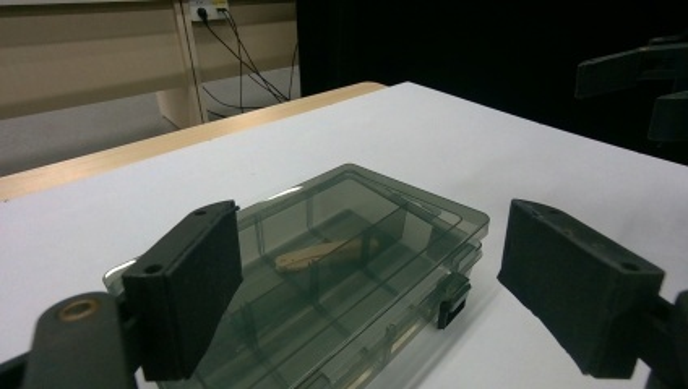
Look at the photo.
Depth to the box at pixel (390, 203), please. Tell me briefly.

0.290 m, roughly.

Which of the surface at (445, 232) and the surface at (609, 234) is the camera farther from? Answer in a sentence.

I'd go with the surface at (609, 234).

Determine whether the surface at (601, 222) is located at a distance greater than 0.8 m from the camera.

no

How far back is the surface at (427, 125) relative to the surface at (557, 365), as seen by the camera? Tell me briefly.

Roughly 0.295 m farther from the camera.

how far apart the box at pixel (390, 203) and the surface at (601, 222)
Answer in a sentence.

My estimate is 0.215 m.

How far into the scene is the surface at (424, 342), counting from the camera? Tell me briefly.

Approximately 0.223 m.

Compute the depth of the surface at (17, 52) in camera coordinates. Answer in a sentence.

It's roughly 1.161 m from the lens.

